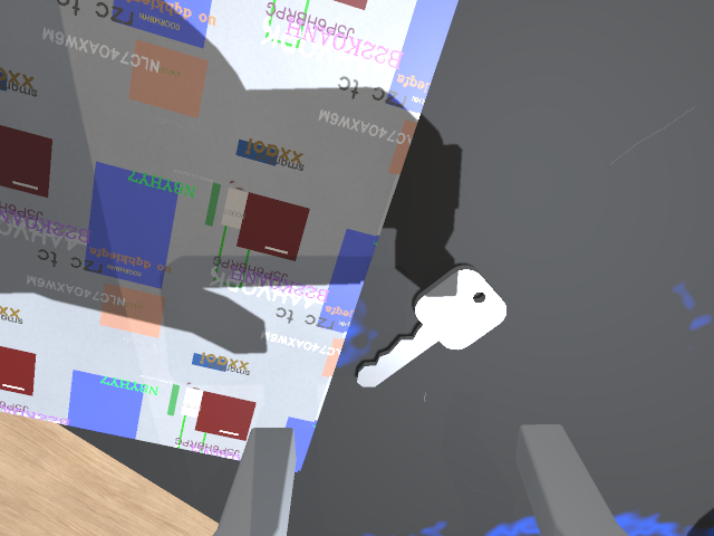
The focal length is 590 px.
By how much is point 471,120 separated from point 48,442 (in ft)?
3.43

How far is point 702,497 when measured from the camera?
0.752 feet

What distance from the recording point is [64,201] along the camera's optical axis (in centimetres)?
14.8

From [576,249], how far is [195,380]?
0.397 ft

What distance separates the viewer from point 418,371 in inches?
7.92

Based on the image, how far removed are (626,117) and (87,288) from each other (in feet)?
0.51

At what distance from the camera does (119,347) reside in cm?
16.7

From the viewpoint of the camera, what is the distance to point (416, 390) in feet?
0.67

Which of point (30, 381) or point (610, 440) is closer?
point (30, 381)

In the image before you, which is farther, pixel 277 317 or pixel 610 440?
pixel 610 440

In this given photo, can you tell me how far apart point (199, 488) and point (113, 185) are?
5.02 inches

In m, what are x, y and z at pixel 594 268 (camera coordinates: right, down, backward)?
(0.074, 0.000, -0.186)

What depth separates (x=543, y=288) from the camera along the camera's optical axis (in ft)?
0.62

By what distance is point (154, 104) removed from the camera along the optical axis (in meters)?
0.14

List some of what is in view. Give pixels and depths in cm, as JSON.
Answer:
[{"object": "key", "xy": [442, 322], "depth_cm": 18.9}, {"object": "book", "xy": [196, 204], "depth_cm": 14.9}]

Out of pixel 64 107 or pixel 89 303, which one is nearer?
pixel 64 107

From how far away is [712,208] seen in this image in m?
0.18

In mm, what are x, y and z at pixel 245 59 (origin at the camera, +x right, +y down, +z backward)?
(-25, -47, -134)
